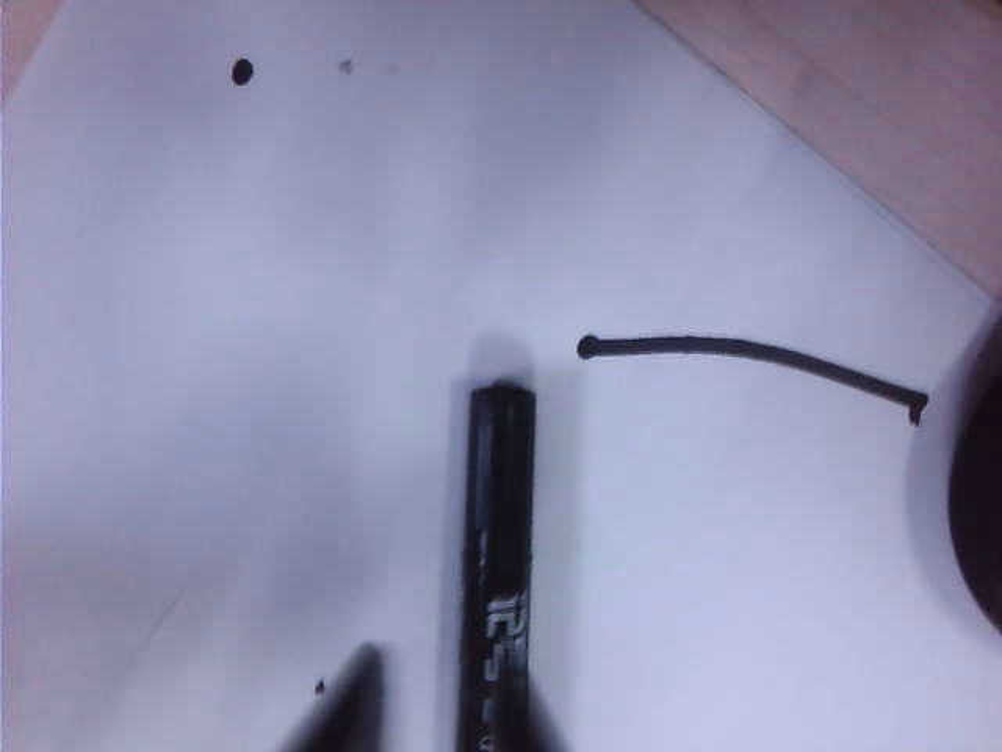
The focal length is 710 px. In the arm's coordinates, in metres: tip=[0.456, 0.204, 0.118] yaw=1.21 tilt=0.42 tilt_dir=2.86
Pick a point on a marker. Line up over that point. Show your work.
Marker: at (498, 564)
Going straight down, the gripper lands at: (482, 507)
Offset right in the image: about 0.004 m
Offset up in the image: about -0.013 m
Image right, in the arm's axes = (cos(yaw), sin(yaw)) = (cos(1.21), sin(1.21)) = (0.353, 0.936)
Image up, in the arm's axes = (-sin(yaw), cos(yaw)) = (-0.936, 0.353)
Move = offset right * image right + offset up * image up = 0.004 * (0.353, 0.936) + (-0.013) * (-0.936, 0.353) = (0.014, -0.001) m
Goal = tip + move = (0.456, 0.204) + (0.014, -0.001) = (0.470, 0.203) m
Length of the move = sqrt(0.014^2 + (-0.001)^2) = 0.014 m
Already lined up (within 0.02 m)? 0.014 < 0.02, so yes
